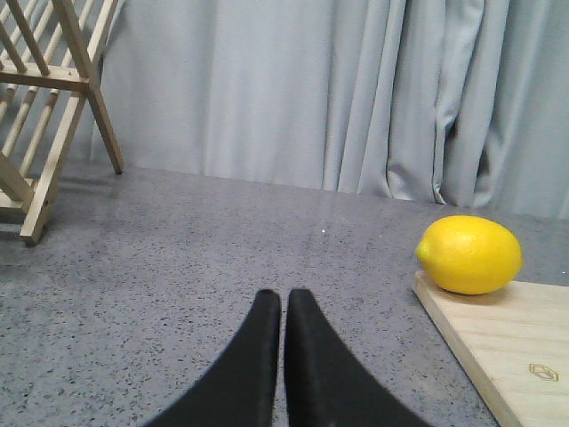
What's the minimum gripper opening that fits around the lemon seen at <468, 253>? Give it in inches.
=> About 3.3 inches.
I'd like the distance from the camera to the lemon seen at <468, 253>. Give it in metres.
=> About 0.344 metres.
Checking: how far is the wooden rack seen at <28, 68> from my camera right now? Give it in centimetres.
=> About 46.2 centimetres.
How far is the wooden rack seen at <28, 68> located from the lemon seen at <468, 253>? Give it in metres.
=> About 0.463 metres.
